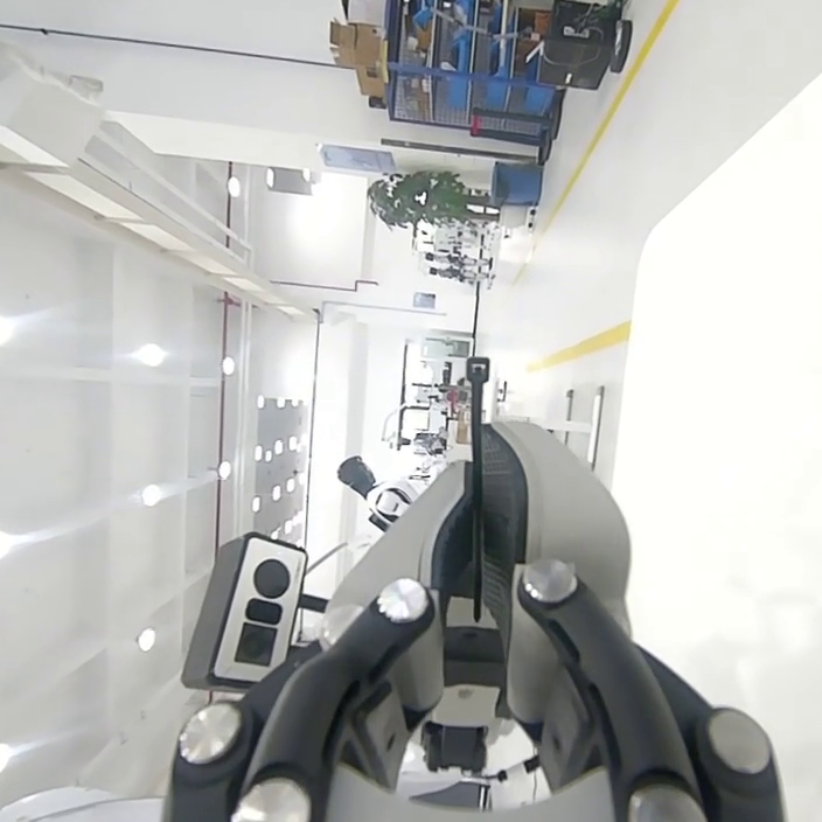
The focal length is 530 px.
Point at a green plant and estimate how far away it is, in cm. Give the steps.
Location: (426, 194)
Endpoints: (370, 205), (469, 192)
Size in pixels = sqrt((469 - 370)^2 + (205 - 192)^2) = 100 px
Actual size: about 105.2 cm
Depth = focal length * actual size / size in pixels = 530 * 105.2 / 100 = 557.6 cm
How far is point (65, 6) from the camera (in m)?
4.162
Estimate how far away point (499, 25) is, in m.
3.799
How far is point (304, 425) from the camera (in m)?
7.215
